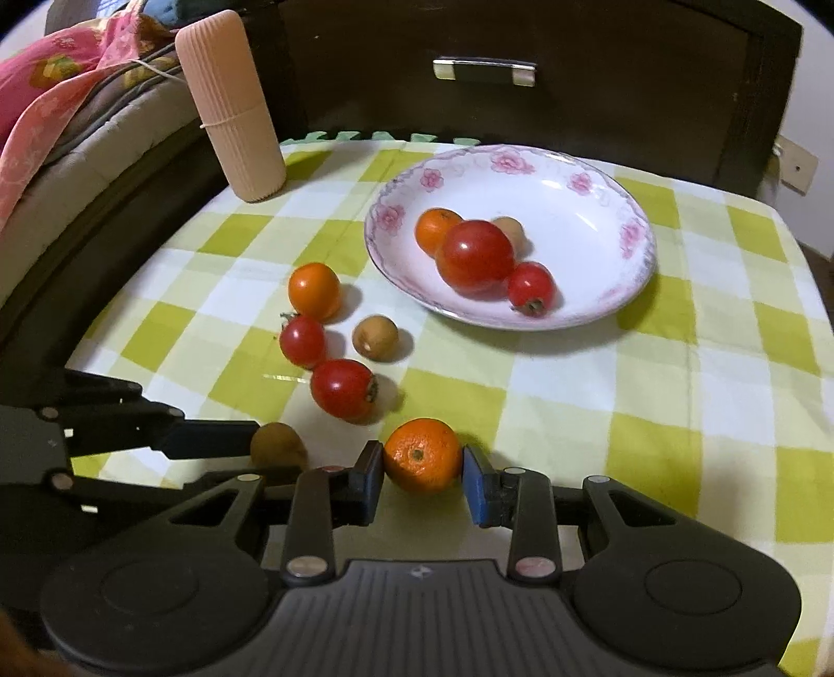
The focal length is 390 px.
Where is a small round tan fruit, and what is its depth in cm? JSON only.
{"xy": [375, 335], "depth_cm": 19.9}
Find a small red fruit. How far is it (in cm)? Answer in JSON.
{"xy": [531, 287], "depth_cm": 19.1}
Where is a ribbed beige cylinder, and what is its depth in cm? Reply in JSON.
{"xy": [215, 90], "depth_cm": 21.6}
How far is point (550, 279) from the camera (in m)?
0.191
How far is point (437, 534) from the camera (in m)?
0.159
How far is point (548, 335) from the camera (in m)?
0.208
